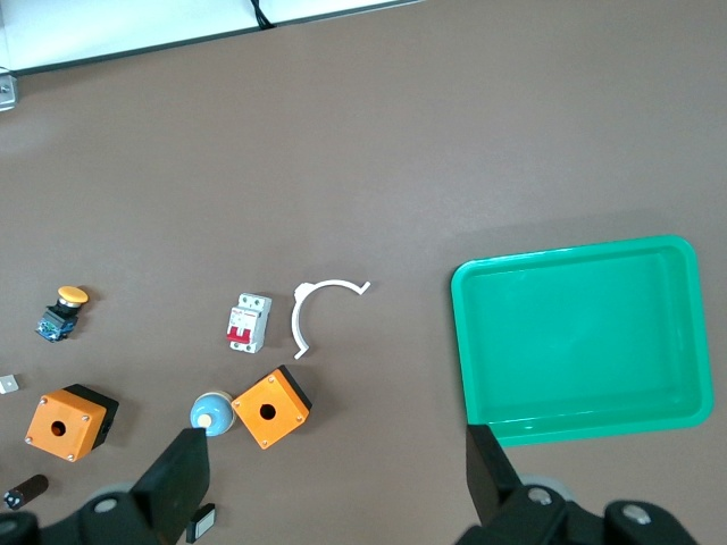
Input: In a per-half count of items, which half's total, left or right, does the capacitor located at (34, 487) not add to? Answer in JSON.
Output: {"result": "right"}
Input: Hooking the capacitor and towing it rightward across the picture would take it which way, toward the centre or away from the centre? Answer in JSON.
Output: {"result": "toward the centre"}
